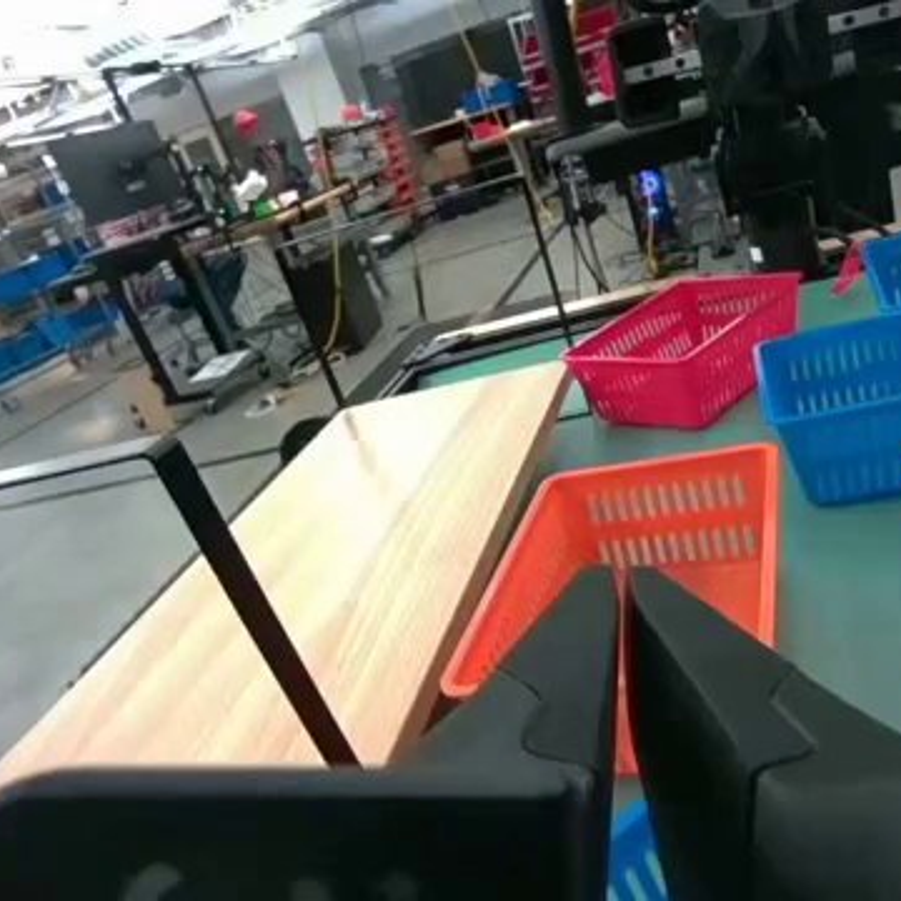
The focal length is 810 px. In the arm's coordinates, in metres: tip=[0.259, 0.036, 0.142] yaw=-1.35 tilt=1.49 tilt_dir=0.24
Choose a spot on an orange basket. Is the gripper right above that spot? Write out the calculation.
Orange basket: at (674, 514)
Where the gripper would land: below the picture
Error right in the picture ≈ 0.013 m
Error up in the picture ≈ 0.282 m
Picture right, in the arm's axes = (cos(yaw), sin(yaw)) = (cos(-1.35), sin(-1.35)) = (0.219, -0.976)
Picture up, in the arm's axes = (-sin(yaw), cos(yaw)) = (0.976, 0.219)
Move = error right × picture right + error up × picture up = 0.013 × (0.219, -0.976) + 0.282 × (0.976, 0.219) = (0.278, 0.049) m
Goal = tip + move = (0.259, 0.036) + (0.278, 0.049) = (0.537, 0.085) m
Length of the move = √(0.278² + 0.049²) = 0.282 m
Lined up (within 0.02 m)? 0.282 ≥ 0.02, so no
